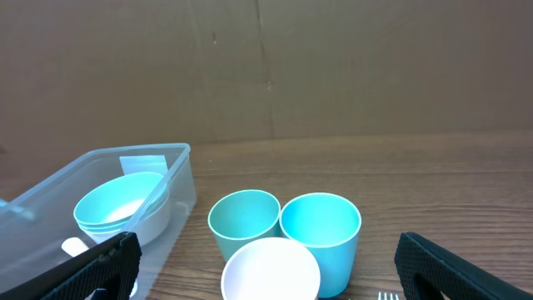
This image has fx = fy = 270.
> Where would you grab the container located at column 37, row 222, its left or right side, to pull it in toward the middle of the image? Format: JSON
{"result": "right"}
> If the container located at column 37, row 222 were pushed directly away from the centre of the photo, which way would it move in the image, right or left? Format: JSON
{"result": "left"}
